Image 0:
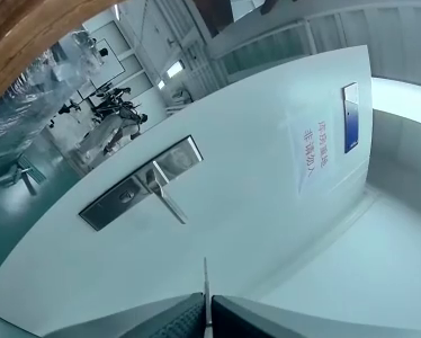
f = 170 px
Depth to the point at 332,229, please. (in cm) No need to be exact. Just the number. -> 80
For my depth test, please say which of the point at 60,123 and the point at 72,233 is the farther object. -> point at 60,123
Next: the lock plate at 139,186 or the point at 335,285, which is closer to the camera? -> lock plate at 139,186
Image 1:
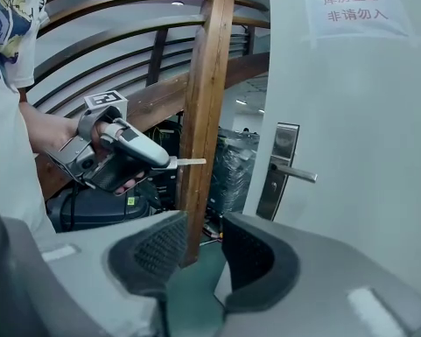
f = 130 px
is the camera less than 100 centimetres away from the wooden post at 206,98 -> Yep
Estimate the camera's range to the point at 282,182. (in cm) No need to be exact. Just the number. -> 38
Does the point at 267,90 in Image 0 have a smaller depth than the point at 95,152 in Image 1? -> Nope
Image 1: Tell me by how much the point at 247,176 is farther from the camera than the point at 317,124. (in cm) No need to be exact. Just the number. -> 94
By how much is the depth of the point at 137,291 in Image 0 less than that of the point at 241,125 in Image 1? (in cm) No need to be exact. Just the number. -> 216
